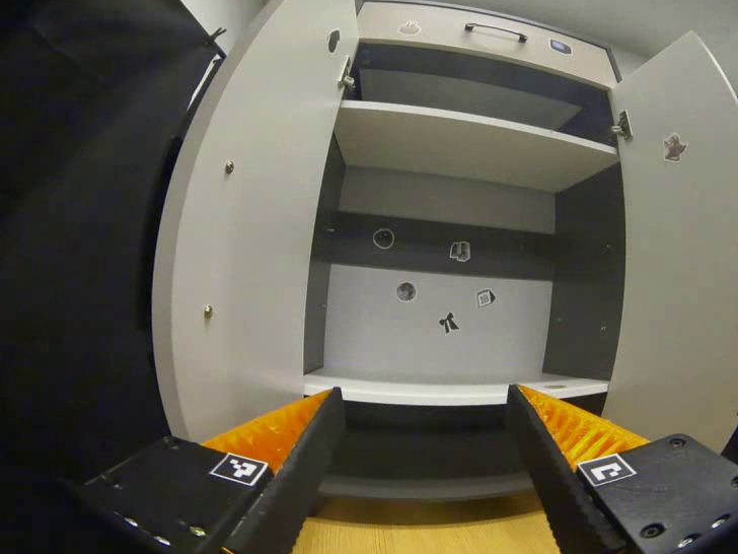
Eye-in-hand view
depth of the surface at (373,136)
Answer: around 45.1 cm
What's the camera's distance to the surface at (533,457)?
Answer: around 9.5 cm
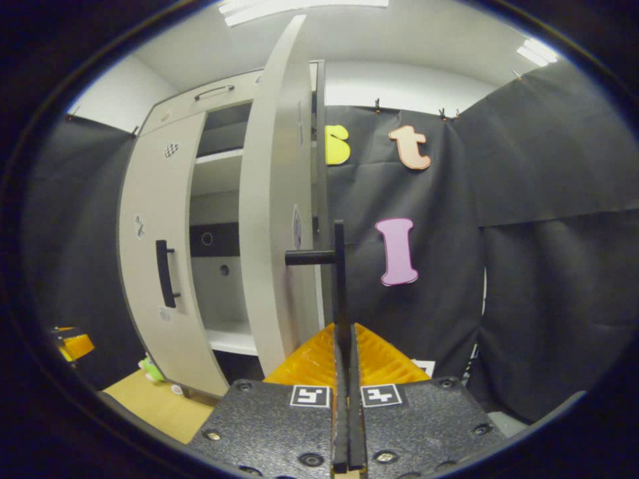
depth of the surface at (485,122)
Answer: around 64.4 cm
What's the camera's distance to the surface at (341,219)?
Answer: around 93.6 cm
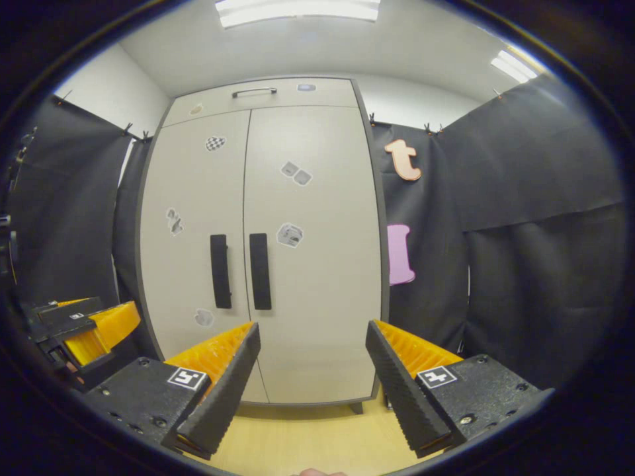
depth of the surface at (211,100)
Answer: around 39.8 cm
What's the camera's distance to the surface at (310,205)?
Answer: around 39.3 cm
